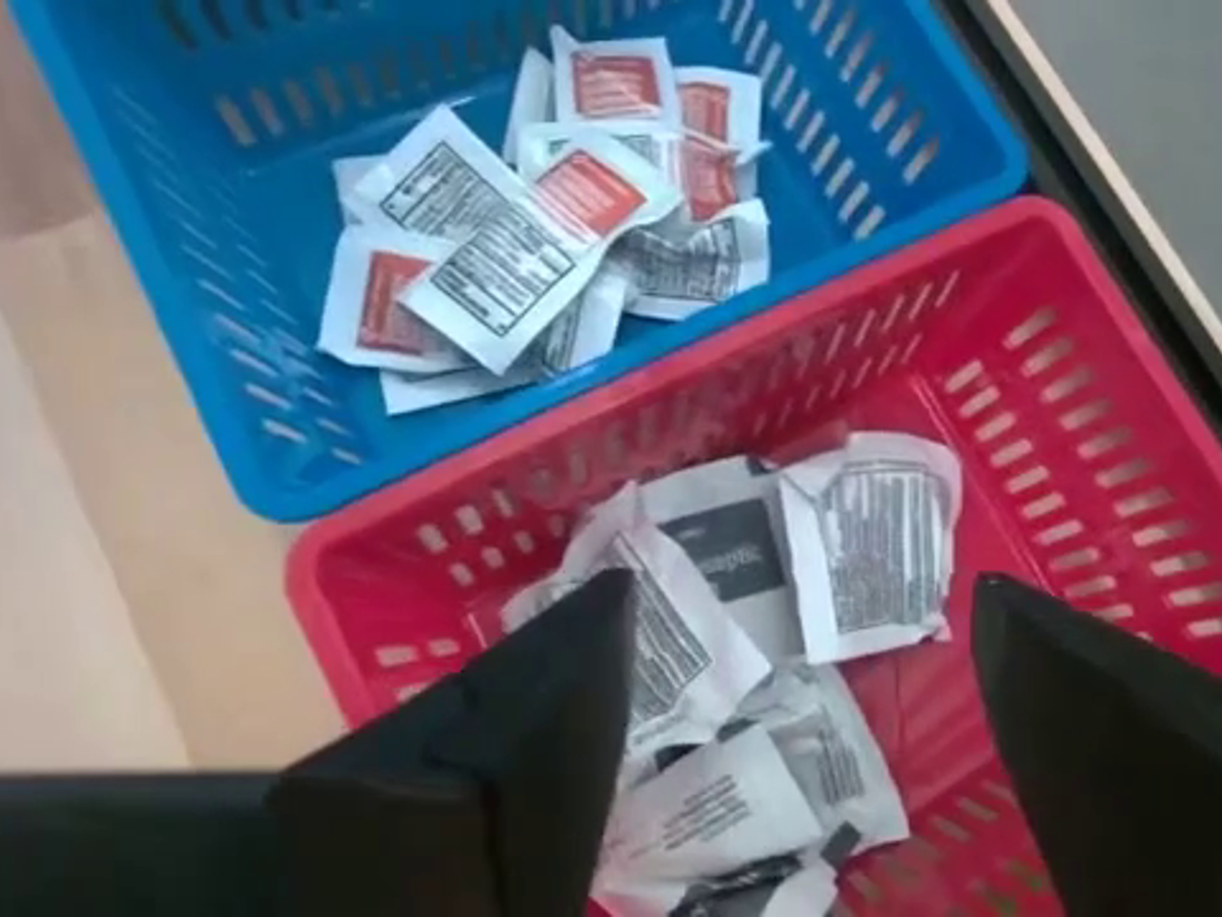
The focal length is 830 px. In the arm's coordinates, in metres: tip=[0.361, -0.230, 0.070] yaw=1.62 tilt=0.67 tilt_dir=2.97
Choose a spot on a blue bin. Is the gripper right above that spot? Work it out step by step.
Blue bin: at (220, 92)
Where the gripper would land: (734, 636)
Gap right in the image ≈ -0.111 m
Gap up in the image ≈ 0.111 m
Image right, in the arm's axes = (cos(yaw), sin(yaw)) = (cos(1.62), sin(1.62)) = (-0.049, 0.999)
Image up, in the arm's axes = (-sin(yaw), cos(yaw)) = (-0.999, -0.049)
Move = gap right * image right + gap up * image up = -0.111 * (-0.049, 0.999) + 0.111 * (-0.999, -0.049) = (-0.105, -0.116) m
Goal = tip + move = (0.361, -0.230) + (-0.105, -0.116) = (0.256, -0.346) m
Length of the move = sqrt((-0.105)^2 + (-0.116)^2) = 0.156 m
Lined up (within 0.02 m)? 0.156 >= 0.02, so no
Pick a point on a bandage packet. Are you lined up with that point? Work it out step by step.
Bandage packet: at (372, 332)
Where the gripper would land: (734, 636)
Gap right in the image ≈ -0.078 m
Gap up in the image ≈ 0.065 m
Image right, in the arm's axes = (cos(yaw), sin(yaw)) = (cos(1.62), sin(1.62)) = (-0.049, 0.999)
Image up, in the arm's axes = (-sin(yaw), cos(yaw)) = (-0.999, -0.049)
Move = gap right * image right + gap up * image up = -0.078 * (-0.049, 0.999) + 0.065 * (-0.999, -0.049) = (-0.061, -0.081) m
Goal = tip + move = (0.361, -0.230) + (-0.061, -0.081) = (0.300, -0.311) m
Length of the move = sqrt((-0.061)^2 + (-0.081)^2) = 0.101 m
Lined up (within 0.02 m)? 0.101 >= 0.02, so no
